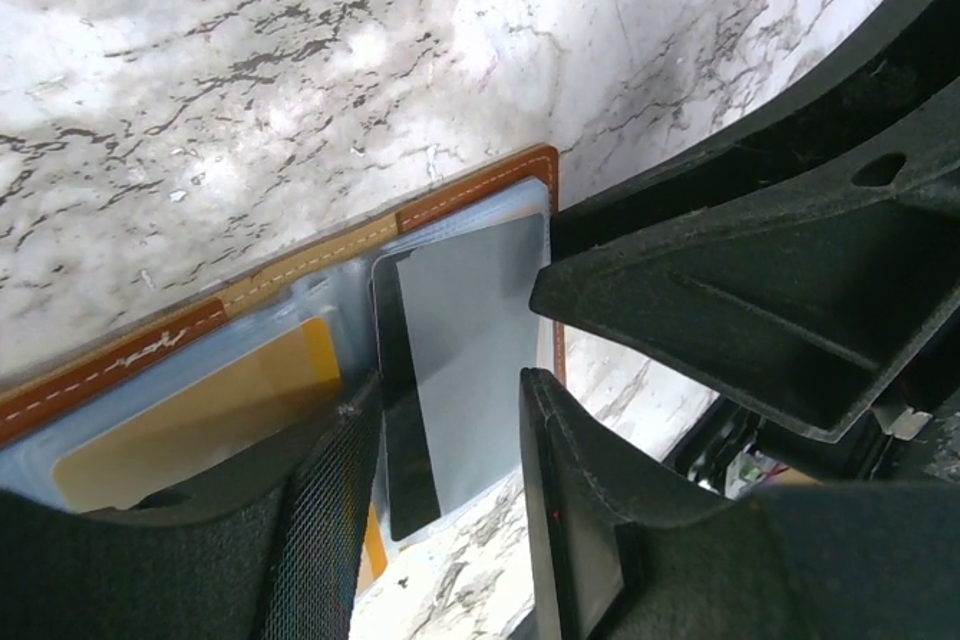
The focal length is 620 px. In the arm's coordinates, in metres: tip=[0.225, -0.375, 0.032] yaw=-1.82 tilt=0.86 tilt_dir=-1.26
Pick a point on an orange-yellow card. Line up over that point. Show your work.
Orange-yellow card: at (198, 419)
Spot straight below the gripper: (412, 358)
Error right in the image ≈ -0.052 m
Error up in the image ≈ 0.007 m, ignoring height (the point only appears below the landing spot because of the viewpoint)
Image right, in the arm's axes = (cos(yaw), sin(yaw)) = (cos(-1.82), sin(-1.82)) = (-0.247, -0.969)
Image up, in the arm's axes = (-sin(yaw), cos(yaw)) = (0.969, -0.247)
Move = error right × image right + error up × image up = -0.052 × (-0.247, -0.969) + 0.007 × (0.969, -0.247) = (0.020, 0.049) m
New position = tip + move = (0.225, -0.375) + (0.020, 0.049) = (0.245, -0.326) m
Distance to move = √(0.020² + 0.049²) = 0.053 m
Lined up to begin with (within 0.02 m)? 0.053 ≥ 0.02, so no
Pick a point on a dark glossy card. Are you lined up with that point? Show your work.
Dark glossy card: at (469, 339)
Spot straight below the gripper: (412, 358)
Error right in the image ≈ 0.020 m
Error up in the image ≈ -0.002 m
Image right, in the arm's axes = (cos(yaw), sin(yaw)) = (cos(-1.82), sin(-1.82)) = (-0.247, -0.969)
Image up, in the arm's axes = (-sin(yaw), cos(yaw)) = (0.969, -0.247)
Move = error right × image right + error up × image up = 0.020 × (-0.247, -0.969) + (-0.002) × (0.969, -0.247) = (-0.007, -0.019) m
New position = tip + move = (0.225, -0.375) + (-0.007, -0.019) = (0.218, -0.394) m
Distance to move = √((-0.007)² + (-0.019)²) = 0.02025 m
Lined up (within 0.02 m)? 0.02025 ≥ 0.02, so no
